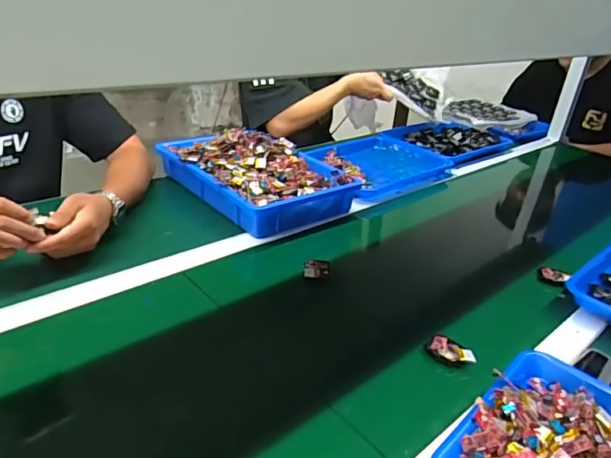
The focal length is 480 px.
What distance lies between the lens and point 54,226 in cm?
63.6

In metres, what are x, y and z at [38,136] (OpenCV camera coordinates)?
(-0.473, -0.164, 0.856)

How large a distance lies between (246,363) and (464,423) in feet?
1.706

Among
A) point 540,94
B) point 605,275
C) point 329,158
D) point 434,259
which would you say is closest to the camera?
point 605,275

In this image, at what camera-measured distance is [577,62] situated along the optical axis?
138.6cm

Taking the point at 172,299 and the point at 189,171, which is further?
the point at 189,171

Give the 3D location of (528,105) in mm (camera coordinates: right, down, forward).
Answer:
(826, -459, 1784)

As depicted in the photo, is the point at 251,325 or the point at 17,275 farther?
the point at 251,325

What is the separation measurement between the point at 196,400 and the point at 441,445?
22.06 inches

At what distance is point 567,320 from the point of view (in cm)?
67.4

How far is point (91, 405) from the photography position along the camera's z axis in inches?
32.19

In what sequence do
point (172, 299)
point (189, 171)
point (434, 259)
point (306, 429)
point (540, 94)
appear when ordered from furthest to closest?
point (434, 259), point (540, 94), point (189, 171), point (172, 299), point (306, 429)

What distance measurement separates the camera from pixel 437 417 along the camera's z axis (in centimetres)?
50.2

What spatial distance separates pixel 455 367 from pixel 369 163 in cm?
66.8

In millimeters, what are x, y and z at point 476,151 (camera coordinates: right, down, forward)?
(439, -198, 1232)

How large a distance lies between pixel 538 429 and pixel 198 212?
61.5cm

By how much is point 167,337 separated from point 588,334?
68.2 cm

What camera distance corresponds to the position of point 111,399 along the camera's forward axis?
829 mm

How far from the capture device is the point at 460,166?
117.4 centimetres

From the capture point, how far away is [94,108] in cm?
89.9

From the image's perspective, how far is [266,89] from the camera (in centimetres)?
119.3

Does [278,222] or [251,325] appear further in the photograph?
[251,325]

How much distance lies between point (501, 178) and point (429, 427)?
1.475 meters
